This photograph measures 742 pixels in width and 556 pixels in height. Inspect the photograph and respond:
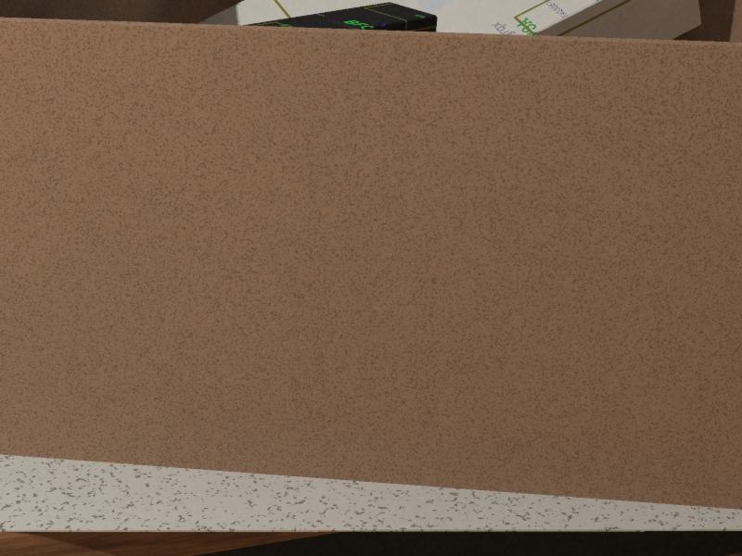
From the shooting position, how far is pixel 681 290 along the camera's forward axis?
1.903ft

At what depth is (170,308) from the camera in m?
0.617

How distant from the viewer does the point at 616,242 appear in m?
0.575

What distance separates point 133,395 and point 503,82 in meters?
0.236

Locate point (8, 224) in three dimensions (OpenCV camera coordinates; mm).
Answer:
(-168, -25, 610)

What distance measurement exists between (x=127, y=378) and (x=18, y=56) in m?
0.161

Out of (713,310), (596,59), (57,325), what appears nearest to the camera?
(596,59)

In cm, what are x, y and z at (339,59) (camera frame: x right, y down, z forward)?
(-1.3, -9.3, 55.9)

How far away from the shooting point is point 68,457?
0.658m

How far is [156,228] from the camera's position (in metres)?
0.601

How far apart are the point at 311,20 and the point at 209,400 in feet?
0.691

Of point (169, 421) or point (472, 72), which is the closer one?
point (472, 72)

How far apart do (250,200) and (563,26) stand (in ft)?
0.972

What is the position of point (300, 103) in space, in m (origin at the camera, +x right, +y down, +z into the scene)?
(-0.031, -0.075, 0.569)

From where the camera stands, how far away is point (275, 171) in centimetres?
58.3

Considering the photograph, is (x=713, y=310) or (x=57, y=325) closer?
(x=713, y=310)

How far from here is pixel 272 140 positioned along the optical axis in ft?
1.893

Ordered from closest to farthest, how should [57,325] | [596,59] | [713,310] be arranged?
1. [596,59]
2. [713,310]
3. [57,325]

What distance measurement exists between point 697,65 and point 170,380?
28.3cm

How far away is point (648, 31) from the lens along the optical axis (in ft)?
2.724

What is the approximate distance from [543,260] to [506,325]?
0.118 ft

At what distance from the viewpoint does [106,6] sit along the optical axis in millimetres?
797
